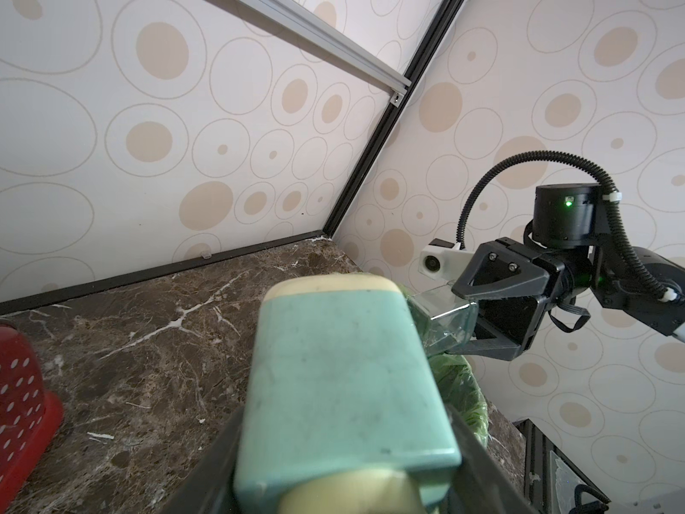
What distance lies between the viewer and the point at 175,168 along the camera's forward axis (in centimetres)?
45.4

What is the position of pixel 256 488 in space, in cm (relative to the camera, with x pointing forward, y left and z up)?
(6.2, 1.8, -4.6)

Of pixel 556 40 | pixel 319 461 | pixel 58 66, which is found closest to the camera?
pixel 319 461

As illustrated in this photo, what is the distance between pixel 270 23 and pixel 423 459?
1.667 feet

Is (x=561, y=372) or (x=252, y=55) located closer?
(x=252, y=55)

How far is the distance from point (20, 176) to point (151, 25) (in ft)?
0.712

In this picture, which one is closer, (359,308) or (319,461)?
(319,461)

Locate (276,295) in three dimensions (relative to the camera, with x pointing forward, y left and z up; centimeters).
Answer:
(9.9, 2.3, -1.2)

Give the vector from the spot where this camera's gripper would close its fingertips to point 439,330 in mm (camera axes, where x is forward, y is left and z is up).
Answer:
(142, -79, -7)

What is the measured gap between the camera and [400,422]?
0.069m

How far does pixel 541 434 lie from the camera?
2.308 ft

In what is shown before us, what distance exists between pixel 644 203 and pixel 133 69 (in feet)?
2.759

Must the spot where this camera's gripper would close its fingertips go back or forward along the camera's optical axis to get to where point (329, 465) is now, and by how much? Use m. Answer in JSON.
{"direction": "back", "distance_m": 0.033}

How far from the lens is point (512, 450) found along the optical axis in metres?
0.619

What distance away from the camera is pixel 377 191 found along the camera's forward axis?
0.843 m

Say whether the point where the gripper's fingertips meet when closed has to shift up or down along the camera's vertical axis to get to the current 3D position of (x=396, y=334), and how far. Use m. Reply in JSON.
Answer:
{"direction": "up", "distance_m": 0.028}

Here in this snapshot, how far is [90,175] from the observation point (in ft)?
1.230

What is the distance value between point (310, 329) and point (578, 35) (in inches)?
30.17

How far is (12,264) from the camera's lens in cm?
37.2

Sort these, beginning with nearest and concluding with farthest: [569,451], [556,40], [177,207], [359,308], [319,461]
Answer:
[319,461] < [359,308] < [177,207] < [556,40] < [569,451]

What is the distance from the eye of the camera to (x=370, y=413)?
0.070 m

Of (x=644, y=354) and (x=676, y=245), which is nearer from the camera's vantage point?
(x=676, y=245)

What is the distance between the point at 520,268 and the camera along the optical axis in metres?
0.260

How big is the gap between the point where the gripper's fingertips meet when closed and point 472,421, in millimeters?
220

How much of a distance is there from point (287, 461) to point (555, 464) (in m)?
0.872

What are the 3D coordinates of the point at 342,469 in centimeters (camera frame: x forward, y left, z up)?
(6.2, 0.0, -4.3)

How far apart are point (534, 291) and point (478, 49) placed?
2.008 ft
